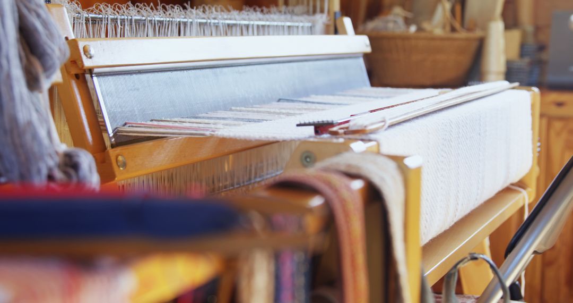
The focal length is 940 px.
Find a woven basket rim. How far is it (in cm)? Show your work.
Location: (423, 35)
Opposite edges: (359, 33), (483, 36)
Size in the image = sqrt((483 - 359)^2 + (36 - 33)^2) = 124 px
Real size ≈ 51.9 cm
Depth = focal length * real size / size in the image = 940 * 51.9 / 124 = 393.4 cm
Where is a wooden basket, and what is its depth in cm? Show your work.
Location: (422, 58)
Opposite edges: (366, 62), (474, 56)
Size in the image = sqrt((474 - 366)^2 + (62 - 56)^2) = 108 px
Real size ≈ 46.4 cm
Depth = focal length * real size / size in the image = 940 * 46.4 / 108 = 403.9 cm
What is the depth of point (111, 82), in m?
2.497
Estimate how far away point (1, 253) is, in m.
1.652
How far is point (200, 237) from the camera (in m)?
1.665
